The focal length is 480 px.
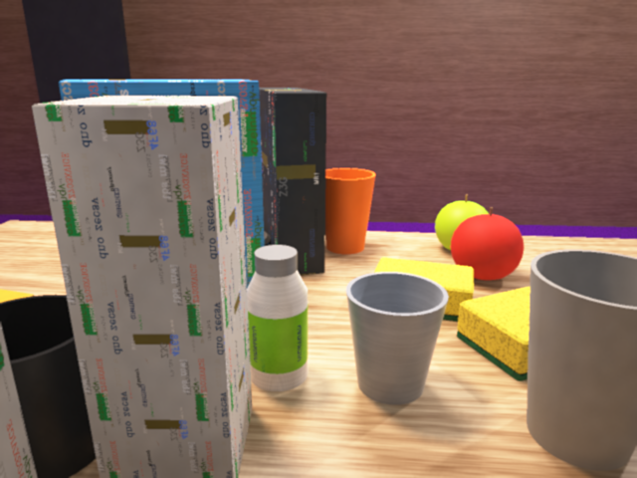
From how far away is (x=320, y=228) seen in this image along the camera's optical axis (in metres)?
0.541

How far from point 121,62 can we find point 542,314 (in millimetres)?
2710

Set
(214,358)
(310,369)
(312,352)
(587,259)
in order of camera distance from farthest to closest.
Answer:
(312,352) > (310,369) > (587,259) > (214,358)

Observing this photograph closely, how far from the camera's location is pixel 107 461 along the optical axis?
0.257m

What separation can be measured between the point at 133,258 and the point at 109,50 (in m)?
2.691

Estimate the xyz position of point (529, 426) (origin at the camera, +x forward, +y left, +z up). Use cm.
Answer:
(31.4, -13.7, -12.2)

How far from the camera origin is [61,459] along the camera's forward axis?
27.1 cm

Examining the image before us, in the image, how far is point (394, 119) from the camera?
2.876 metres

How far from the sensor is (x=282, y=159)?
505 mm

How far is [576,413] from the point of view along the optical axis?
27.4 cm

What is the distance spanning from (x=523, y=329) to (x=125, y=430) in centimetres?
28.7

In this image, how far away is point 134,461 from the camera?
0.844ft

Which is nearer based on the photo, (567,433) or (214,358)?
(214,358)

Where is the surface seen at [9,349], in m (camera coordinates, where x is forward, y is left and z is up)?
(0.314, 0.201, -0.072)

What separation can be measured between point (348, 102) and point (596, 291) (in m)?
2.678

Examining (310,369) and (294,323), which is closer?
(294,323)

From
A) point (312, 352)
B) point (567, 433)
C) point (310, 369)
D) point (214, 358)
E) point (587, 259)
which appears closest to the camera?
point (214, 358)

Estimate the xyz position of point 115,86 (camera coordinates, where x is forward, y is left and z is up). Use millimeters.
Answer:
(361, 152, 114)

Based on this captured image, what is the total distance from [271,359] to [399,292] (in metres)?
0.109

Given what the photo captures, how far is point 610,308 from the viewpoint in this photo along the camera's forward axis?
0.242 metres

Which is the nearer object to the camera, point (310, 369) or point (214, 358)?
point (214, 358)

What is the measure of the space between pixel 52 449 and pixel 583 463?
0.305 m

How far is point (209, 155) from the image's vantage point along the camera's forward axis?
204 mm
